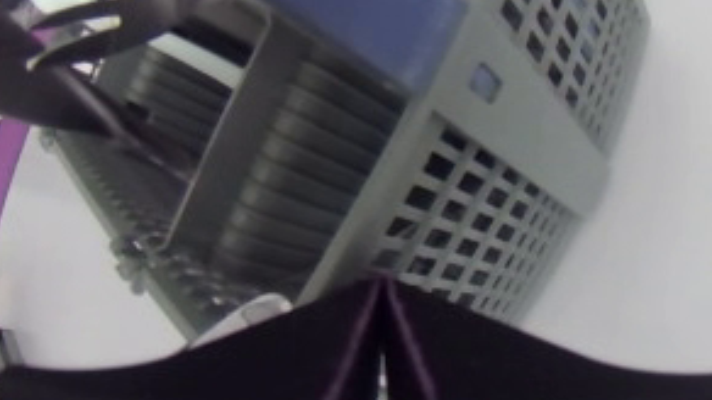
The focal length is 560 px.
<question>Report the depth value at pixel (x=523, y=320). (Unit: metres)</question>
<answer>0.188 m</answer>
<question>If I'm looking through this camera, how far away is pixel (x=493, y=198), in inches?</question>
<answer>5.2 in</answer>
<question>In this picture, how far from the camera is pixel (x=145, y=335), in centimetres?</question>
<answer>33.2 cm</answer>
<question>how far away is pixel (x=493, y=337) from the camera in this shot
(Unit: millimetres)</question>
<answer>66 mm</answer>
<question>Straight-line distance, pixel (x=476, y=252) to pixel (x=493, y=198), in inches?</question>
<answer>0.5 in</answer>
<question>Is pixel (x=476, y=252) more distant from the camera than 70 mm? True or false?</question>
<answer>true</answer>
